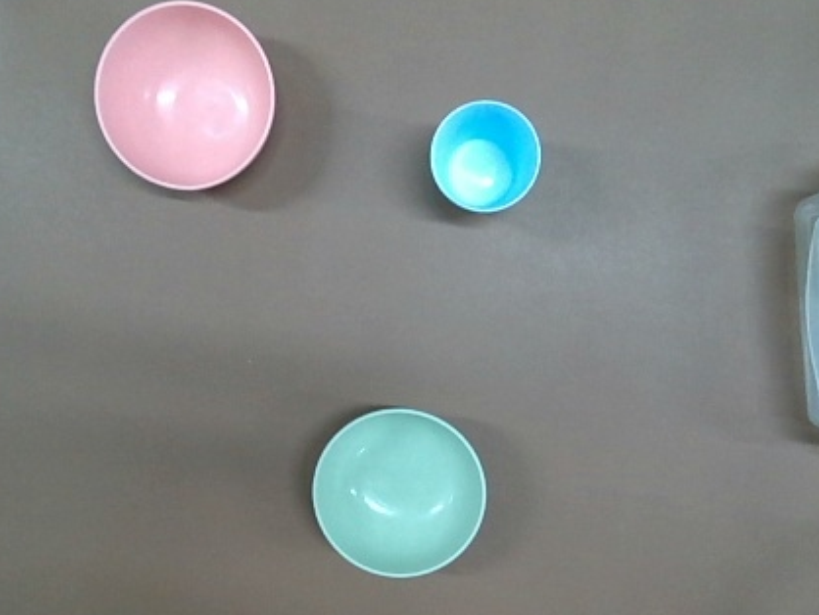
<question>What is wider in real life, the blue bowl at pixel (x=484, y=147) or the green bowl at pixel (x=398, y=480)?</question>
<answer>green bowl</answer>
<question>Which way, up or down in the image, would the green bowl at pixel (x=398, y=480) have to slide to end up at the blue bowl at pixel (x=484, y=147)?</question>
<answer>up</answer>
